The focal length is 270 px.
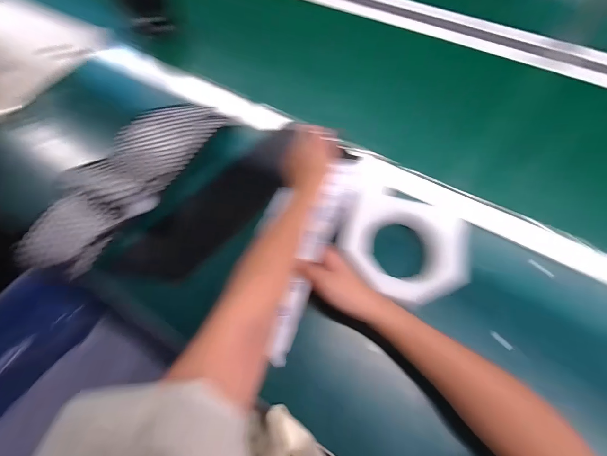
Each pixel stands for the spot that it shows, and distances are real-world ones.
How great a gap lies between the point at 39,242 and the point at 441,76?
3.215 feet

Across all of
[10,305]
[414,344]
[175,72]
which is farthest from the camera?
[175,72]

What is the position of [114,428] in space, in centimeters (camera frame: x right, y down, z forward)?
(-11.5, 12.2, 16.4)

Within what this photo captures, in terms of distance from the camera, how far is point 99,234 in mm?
373

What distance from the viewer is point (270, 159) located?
0.487 meters

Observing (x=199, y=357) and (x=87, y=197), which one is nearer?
(x=199, y=357)

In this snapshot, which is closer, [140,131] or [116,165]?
[116,165]

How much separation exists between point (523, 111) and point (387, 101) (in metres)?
0.370

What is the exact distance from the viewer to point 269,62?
855mm

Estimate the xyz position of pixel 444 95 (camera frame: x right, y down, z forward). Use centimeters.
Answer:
(41.6, -39.1, 79.6)

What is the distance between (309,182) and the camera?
40.0 centimetres

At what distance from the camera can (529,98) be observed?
70.9cm

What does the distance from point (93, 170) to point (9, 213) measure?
434 millimetres

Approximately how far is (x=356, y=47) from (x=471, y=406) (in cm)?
93.8

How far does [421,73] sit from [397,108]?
11.1 centimetres

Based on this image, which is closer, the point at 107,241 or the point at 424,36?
the point at 107,241

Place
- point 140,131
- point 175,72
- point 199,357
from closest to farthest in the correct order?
point 199,357, point 140,131, point 175,72

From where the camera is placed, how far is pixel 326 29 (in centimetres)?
82.9

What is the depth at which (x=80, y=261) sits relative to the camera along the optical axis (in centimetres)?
36.3

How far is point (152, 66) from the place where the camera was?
2.230 ft

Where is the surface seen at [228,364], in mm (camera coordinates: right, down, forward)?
(-63, 114, 225)

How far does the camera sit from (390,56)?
82.7 centimetres

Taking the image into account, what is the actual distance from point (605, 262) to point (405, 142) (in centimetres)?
60.8
